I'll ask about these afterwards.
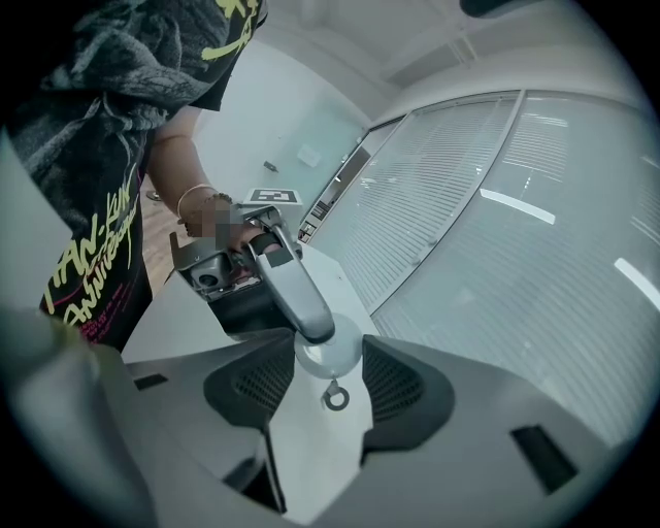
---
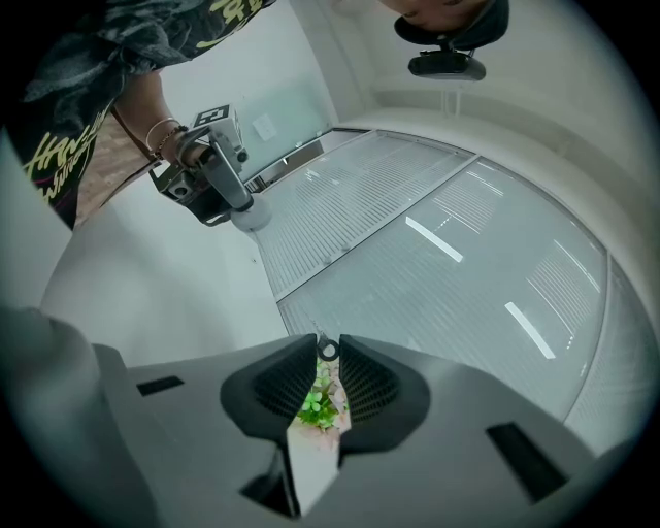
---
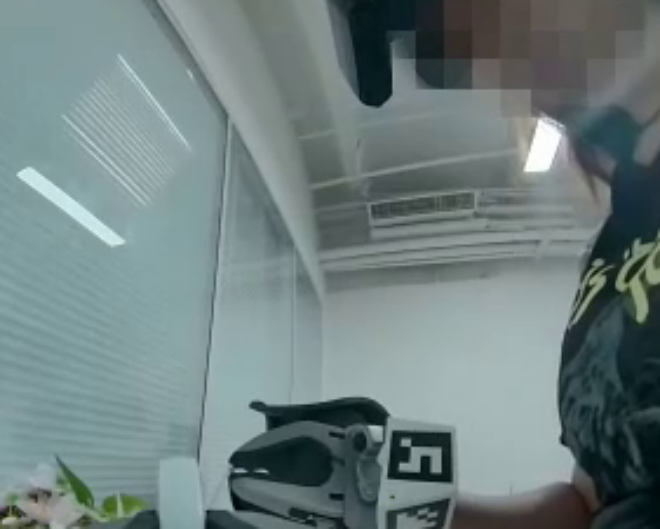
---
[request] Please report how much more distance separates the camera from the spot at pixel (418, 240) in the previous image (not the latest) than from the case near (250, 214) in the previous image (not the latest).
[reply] Approx. 0.40 m.
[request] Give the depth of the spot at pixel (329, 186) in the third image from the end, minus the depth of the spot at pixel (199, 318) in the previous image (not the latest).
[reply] 1.95 m.
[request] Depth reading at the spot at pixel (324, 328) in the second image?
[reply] Approx. 0.51 m.
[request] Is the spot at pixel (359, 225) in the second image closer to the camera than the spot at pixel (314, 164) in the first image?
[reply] Yes.
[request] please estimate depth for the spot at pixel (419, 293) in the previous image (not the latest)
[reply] Approx. 0.47 m.
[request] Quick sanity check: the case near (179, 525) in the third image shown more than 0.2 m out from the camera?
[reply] No.
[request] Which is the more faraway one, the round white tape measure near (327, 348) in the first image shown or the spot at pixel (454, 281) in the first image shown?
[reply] The spot at pixel (454, 281) in the first image shown.
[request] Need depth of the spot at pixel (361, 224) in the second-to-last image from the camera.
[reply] Approx. 0.70 m.
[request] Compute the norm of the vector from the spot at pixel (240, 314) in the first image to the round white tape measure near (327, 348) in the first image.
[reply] Approx. 0.10 m.
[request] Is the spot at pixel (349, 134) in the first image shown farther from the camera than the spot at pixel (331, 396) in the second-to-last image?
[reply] Yes.
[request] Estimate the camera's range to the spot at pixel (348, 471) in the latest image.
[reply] Approx. 0.29 m.
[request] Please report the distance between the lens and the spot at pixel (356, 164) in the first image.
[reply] Approx. 2.08 m.
